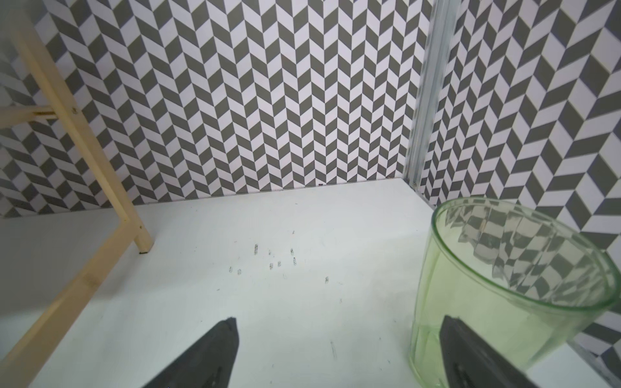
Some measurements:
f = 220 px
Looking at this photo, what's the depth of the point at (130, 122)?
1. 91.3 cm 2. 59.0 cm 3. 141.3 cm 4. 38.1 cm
4
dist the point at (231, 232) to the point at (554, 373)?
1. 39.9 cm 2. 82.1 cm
1
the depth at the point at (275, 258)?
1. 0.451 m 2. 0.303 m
2
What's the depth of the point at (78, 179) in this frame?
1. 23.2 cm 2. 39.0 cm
2
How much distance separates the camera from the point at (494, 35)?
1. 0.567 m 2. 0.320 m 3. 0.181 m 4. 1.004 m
2
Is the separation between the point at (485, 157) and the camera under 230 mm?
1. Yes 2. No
2
